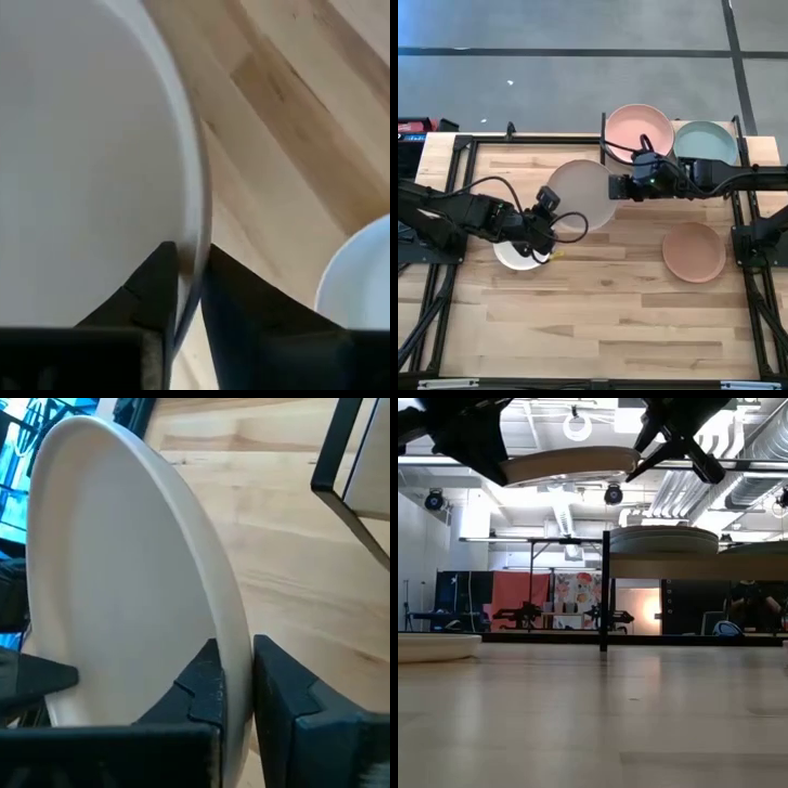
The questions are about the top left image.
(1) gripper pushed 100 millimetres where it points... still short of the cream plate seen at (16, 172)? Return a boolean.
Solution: False
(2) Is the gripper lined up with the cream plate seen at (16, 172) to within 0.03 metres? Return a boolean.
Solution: False
